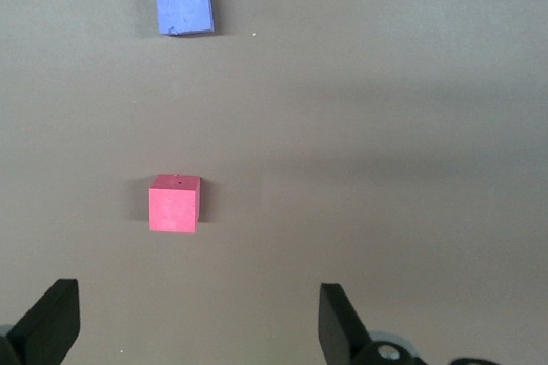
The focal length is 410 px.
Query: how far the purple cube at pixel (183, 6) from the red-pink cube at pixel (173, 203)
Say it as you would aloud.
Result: Twenty-four centimetres
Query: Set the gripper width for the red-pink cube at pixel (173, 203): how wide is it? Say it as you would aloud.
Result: Seven centimetres
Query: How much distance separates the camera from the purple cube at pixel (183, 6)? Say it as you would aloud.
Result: Forty-seven centimetres
